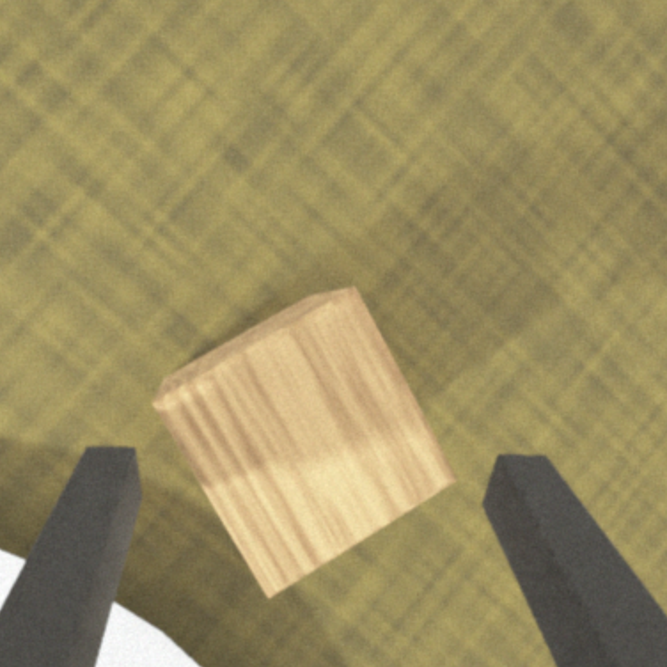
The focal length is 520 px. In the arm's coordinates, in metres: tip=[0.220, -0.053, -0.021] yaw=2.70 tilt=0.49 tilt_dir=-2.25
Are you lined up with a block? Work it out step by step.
Block: pixel (304, 435)
Where the gripper would land: (309, 471)
Error right in the picture ~ -0.001 m
Error up in the picture ~ 0.007 m
Picture right, in the arm's axes = (cos(yaw), sin(yaw)) = (cos(2.70), sin(2.70)) = (-0.904, 0.427)
Picture up, in the arm's axes = (-sin(yaw), cos(yaw)) = (-0.427, -0.904)
Move = error right * picture right + error up * picture up = -0.001 * (-0.904, 0.427) + 0.007 * (-0.427, -0.904) = (-0.002, -0.007) m
Goal = tip + move = (0.220, -0.053) + (-0.002, -0.007) = (0.218, -0.060) m
Distance to move = sqrt((-0.002)**2 + (-0.007)**2) = 0.007 m
Lined up (within 0.02 m)? 0.007 < 0.02, so yes
